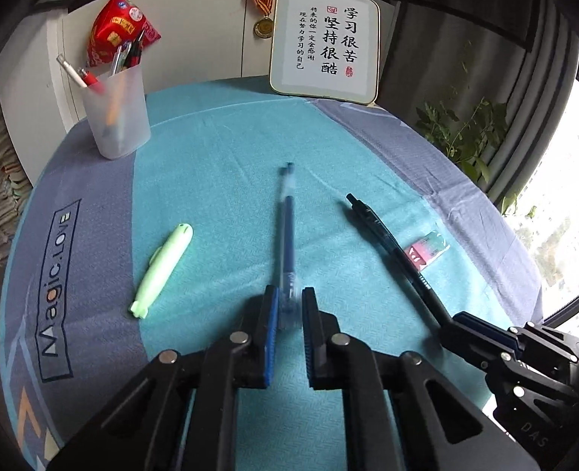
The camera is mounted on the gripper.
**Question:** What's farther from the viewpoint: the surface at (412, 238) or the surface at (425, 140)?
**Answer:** The surface at (425, 140).

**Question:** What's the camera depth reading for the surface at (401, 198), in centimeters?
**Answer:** About 19.4 centimetres.

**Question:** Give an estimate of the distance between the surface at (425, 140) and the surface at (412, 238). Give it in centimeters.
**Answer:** About 23.4 centimetres.

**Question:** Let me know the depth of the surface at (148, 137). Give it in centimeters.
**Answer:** About 21.8 centimetres.

